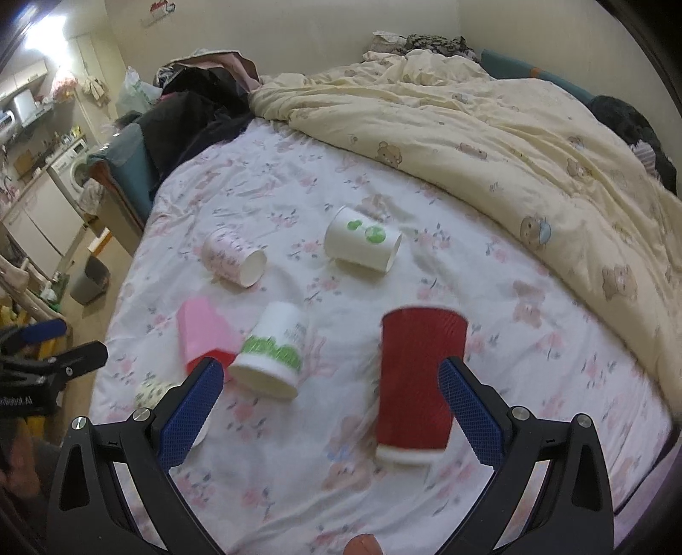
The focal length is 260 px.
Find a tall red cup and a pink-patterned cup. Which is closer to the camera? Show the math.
Tall red cup: pixel (417, 336), depth: about 20.1 cm
Pink-patterned cup: pixel (228, 255), depth: about 31.2 cm
Compare the depths: 20.1 < 31.2
Answer: tall red cup
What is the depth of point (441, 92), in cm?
56.8
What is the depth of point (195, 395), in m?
0.08
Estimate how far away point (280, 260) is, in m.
0.36
